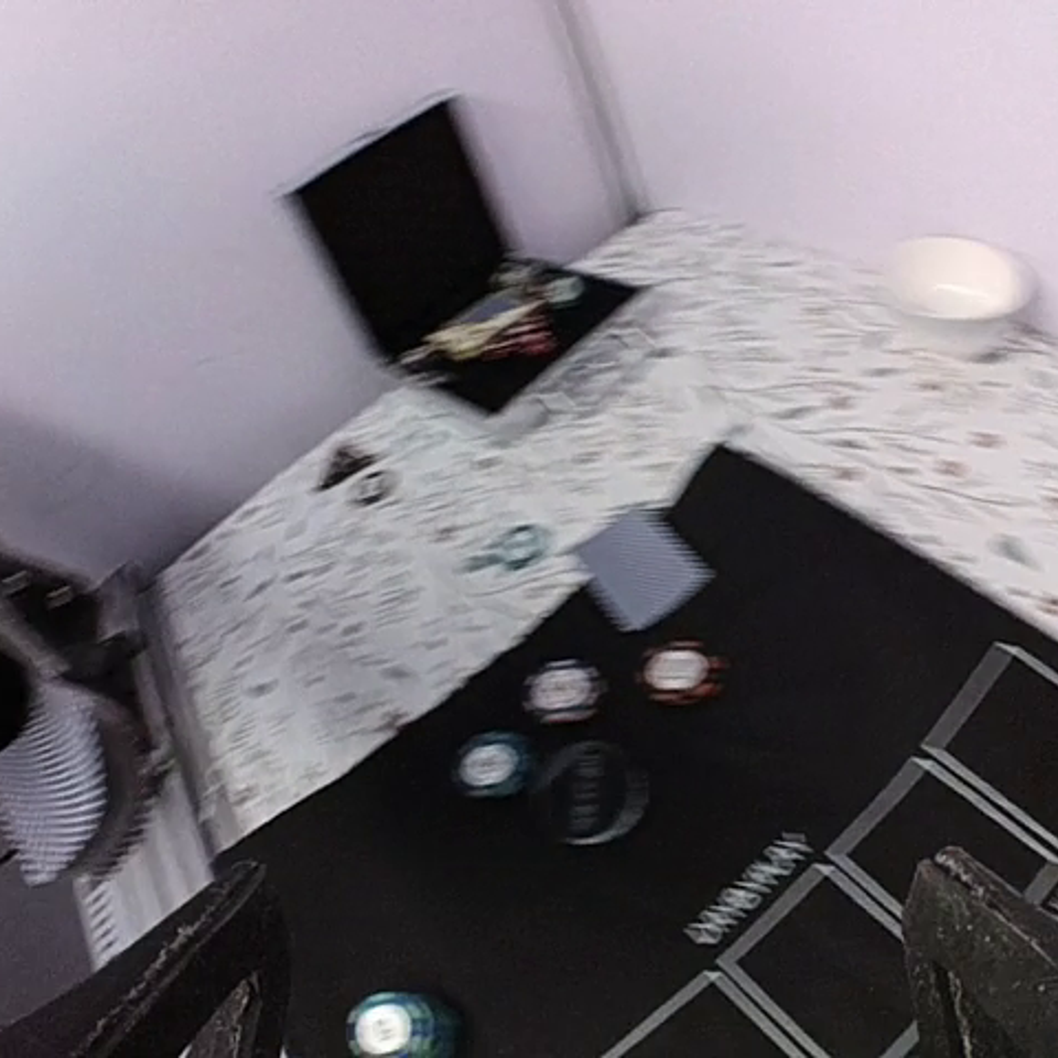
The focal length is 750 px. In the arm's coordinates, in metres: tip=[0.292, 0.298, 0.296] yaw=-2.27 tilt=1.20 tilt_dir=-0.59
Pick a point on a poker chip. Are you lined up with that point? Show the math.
Poker chip: at (567, 688)
Going straight down, the gripper lands at: (773, 1027)
Gap right in the image ≈ -0.098 m
Gap up in the image ≈ 0.208 m
Image right, in the arm's axes = (cos(yaw), sin(yaw)) = (cos(-2.27), sin(-2.27)) = (-0.644, -0.765)
Image up, in the arm's axes = (-sin(yaw), cos(yaw)) = (0.765, -0.644)
Move = gap right × image right + gap up × image up = -0.098 × (-0.644, -0.765) + 0.208 × (0.765, -0.644) = (0.222, -0.059) m
New position = tip + move = (0.292, 0.298) + (0.222, -0.059) = (0.514, 0.239) m
Length of the move = √(0.222² + (-0.059)²) = 0.230 m
Lined up (within 0.02 m)? 0.230 ≥ 0.02, so no
